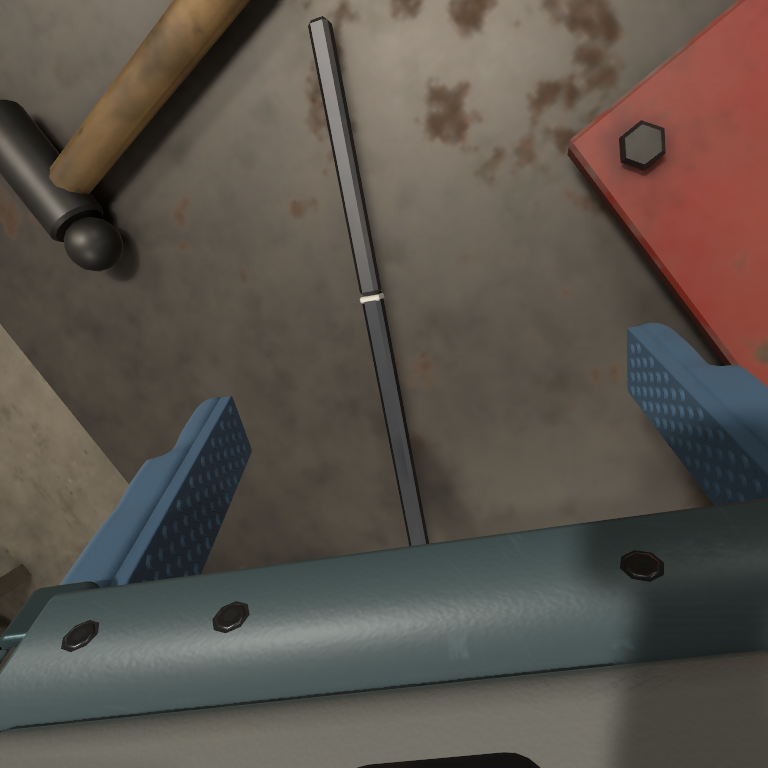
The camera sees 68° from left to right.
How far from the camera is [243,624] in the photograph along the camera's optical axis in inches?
2.77

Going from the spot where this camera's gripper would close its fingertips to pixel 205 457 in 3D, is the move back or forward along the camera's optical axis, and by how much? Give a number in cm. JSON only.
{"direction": "back", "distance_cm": 2.4}

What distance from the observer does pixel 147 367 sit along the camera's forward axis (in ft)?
1.150

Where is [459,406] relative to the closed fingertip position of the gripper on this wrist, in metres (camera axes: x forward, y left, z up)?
(0.138, -0.028, -0.009)

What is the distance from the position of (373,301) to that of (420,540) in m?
0.135

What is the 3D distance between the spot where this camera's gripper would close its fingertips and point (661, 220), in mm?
135

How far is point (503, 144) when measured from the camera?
0.263m

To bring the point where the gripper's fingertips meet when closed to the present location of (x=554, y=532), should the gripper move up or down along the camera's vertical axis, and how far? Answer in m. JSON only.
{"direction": "down", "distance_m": 0.017}

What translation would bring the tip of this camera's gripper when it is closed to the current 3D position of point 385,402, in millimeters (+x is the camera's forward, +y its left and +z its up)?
(138, 12, -7)

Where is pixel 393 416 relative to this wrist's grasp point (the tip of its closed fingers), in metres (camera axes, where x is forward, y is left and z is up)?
(0.139, 0.007, -0.015)

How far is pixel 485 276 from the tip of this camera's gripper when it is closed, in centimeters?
13.5

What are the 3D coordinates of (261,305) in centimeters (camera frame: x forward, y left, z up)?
(31.8, 6.9, 4.4)

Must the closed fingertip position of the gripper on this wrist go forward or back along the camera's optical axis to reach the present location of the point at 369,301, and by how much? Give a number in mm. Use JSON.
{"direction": "forward", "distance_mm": 127}

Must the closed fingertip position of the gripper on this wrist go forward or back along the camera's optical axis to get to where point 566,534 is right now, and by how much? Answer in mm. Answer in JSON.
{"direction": "back", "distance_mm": 91}

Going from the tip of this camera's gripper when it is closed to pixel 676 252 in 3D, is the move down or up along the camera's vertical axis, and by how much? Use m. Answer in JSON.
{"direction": "up", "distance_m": 0.055}

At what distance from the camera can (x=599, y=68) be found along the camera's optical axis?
0.245 m

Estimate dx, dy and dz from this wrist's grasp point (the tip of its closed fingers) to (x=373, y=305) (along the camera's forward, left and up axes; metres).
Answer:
(0.127, 0.018, 0.043)

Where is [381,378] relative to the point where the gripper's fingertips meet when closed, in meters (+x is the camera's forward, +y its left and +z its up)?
(0.136, 0.014, 0.005)
